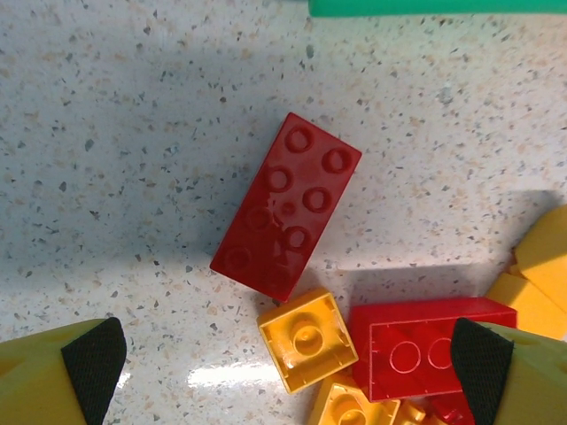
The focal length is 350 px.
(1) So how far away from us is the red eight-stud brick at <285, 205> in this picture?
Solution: 125 mm
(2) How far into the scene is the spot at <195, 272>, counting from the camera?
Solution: 140 mm
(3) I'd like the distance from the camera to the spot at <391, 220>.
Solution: 152 mm
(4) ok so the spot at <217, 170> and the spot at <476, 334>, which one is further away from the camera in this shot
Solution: the spot at <217, 170>
